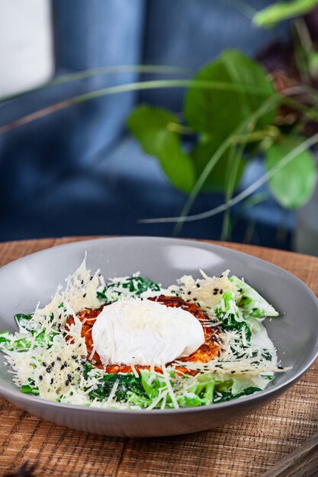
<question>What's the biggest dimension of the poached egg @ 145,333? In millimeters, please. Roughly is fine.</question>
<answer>approximately 69 millimetres</answer>
